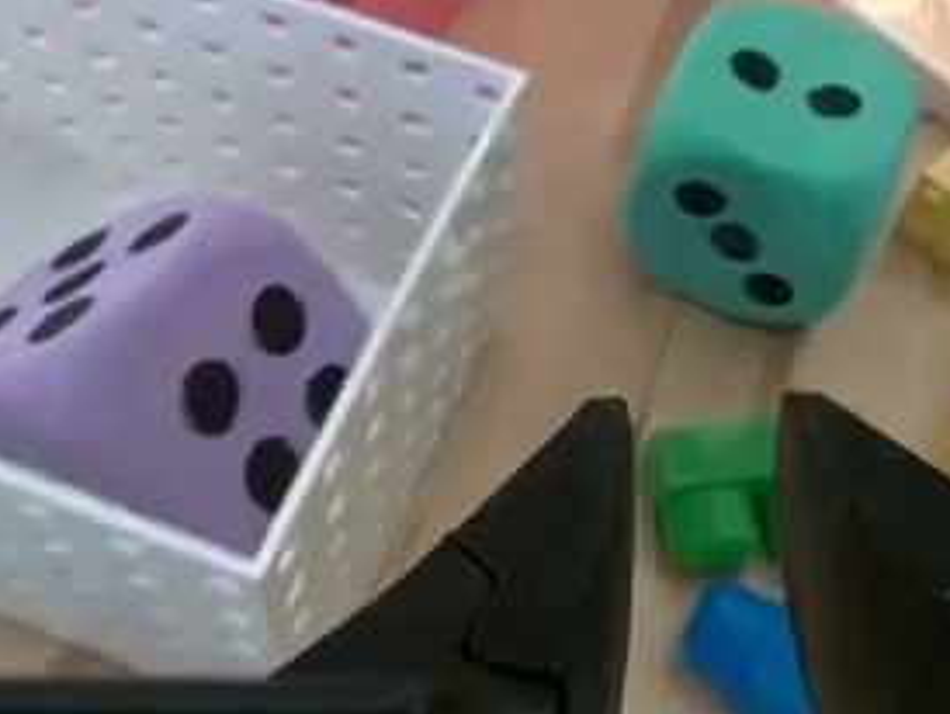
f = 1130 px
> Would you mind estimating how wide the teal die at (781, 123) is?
7.8 cm
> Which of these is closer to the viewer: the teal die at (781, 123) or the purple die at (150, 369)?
the purple die
